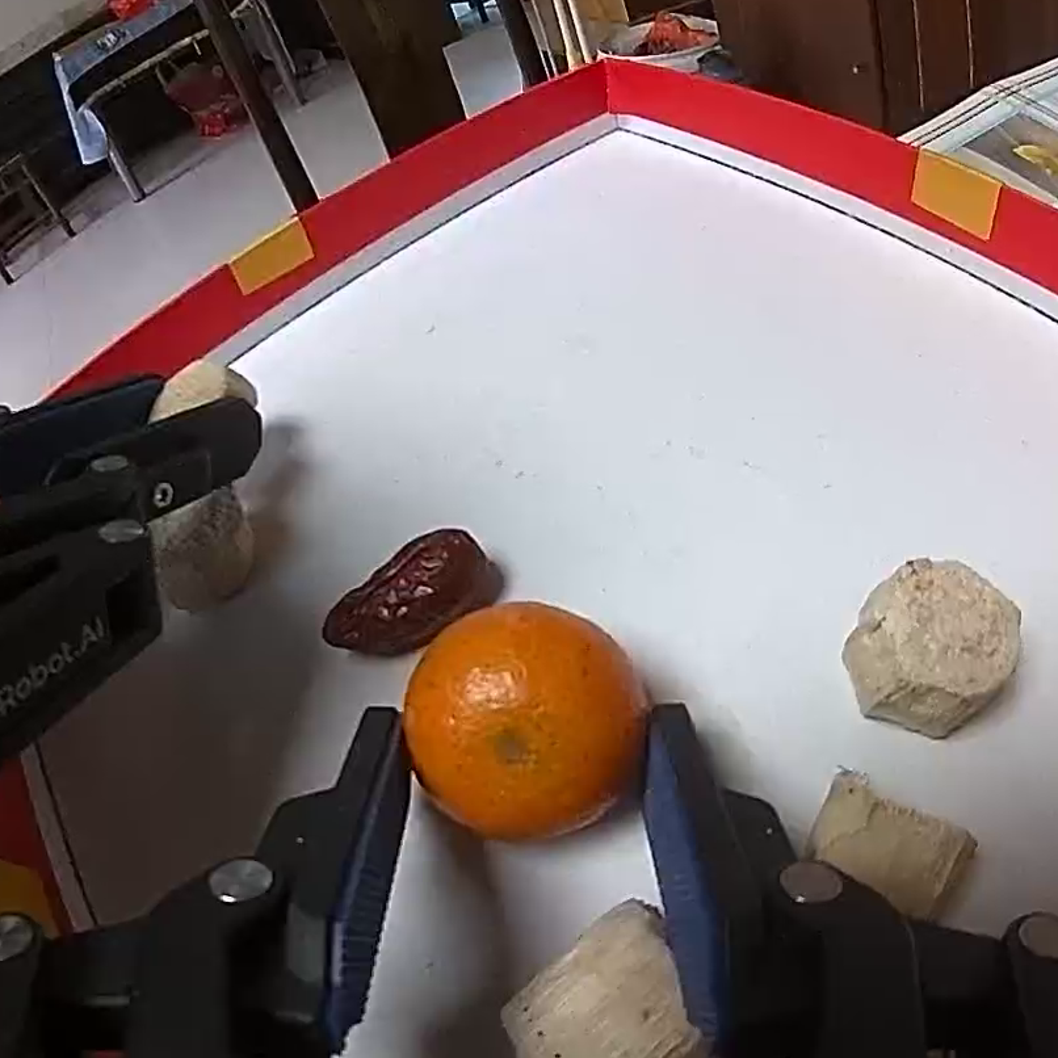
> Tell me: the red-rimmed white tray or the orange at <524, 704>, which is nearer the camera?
orange
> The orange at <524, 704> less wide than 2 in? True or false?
true
